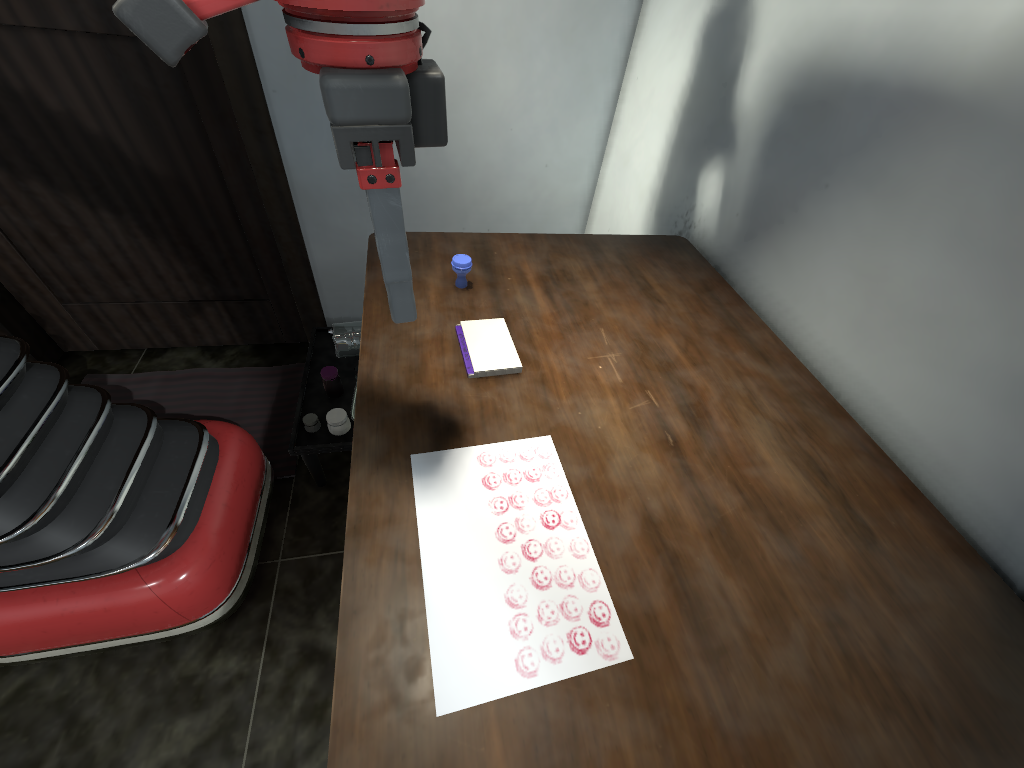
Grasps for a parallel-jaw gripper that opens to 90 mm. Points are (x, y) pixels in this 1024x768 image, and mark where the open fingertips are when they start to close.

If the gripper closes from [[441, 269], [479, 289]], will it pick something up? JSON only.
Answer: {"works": true}

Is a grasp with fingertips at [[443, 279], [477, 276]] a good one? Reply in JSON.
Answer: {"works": true}

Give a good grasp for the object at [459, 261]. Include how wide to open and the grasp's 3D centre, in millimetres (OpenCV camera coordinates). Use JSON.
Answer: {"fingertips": [[444, 276], [477, 278]], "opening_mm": 49, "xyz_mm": [-75, -156, 609]}

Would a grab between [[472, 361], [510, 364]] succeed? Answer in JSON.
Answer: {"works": false, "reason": "too_narrow"}

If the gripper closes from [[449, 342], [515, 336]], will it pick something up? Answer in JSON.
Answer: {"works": true}

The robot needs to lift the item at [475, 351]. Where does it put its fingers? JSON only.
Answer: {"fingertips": [[451, 352], [519, 346]]}

